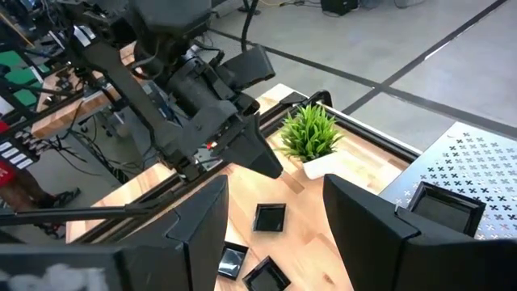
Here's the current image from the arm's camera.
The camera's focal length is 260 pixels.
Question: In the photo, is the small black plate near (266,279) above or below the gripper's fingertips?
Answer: below

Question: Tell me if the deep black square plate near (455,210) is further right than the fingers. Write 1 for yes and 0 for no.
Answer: 1

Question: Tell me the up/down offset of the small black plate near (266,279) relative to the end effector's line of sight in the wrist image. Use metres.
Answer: 0.317 m down

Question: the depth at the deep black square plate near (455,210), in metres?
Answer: about 0.284 m

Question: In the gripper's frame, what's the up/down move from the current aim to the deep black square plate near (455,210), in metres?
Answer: 0.112 m down

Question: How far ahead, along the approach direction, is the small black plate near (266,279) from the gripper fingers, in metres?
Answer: about 0.241 m

